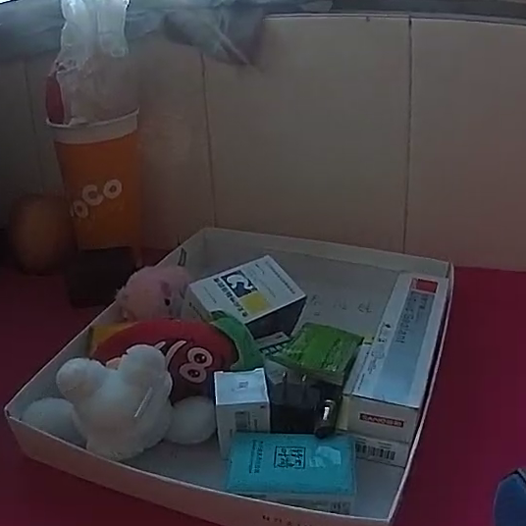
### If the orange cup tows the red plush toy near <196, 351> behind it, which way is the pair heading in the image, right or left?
left

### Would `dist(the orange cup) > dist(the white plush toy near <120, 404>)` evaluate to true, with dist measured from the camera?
yes

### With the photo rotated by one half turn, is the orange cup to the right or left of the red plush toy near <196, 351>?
right

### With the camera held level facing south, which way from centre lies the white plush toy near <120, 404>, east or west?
east

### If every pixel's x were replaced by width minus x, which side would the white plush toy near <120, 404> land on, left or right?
right

